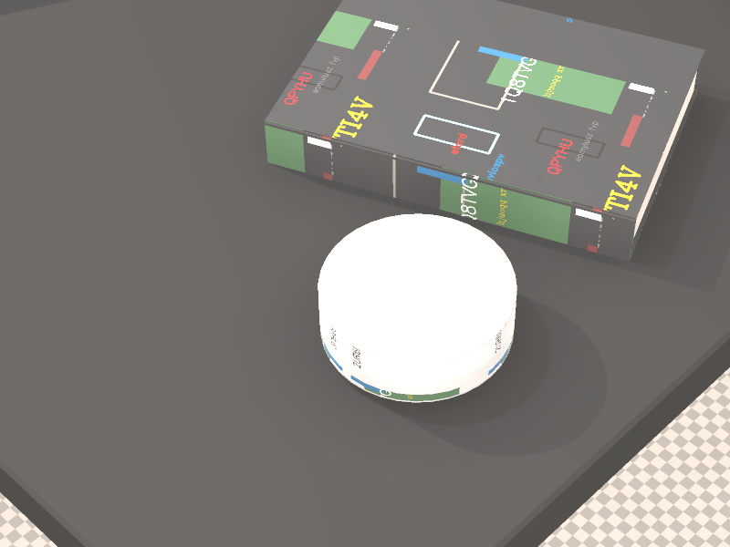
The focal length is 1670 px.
Q: how far apart the book located at [491, 115] and the can located at [417, 307]
A: Around 13.2 cm.
Q: Kindly provide the distance between point [619, 319] and point [88, 84].
A: Around 30.0 cm.
Q: Is point [502, 37] farther from the camera than the can located at [417, 307]? Write 1 for yes and 0 for no.
A: 1
Q: For point [88, 84] and point [619, 319], whose distance to the camera is larger?
A: Point [88, 84].
Q: What's the 3D distance point [375, 32] to point [434, 108]?
A: Around 6.3 cm.
Q: What's the spatial distance between point [421, 41] and point [641, 9]?
A: Around 13.4 cm.
Q: From the camera, how far is the book located at [491, 115]?
A: Around 79.2 cm.
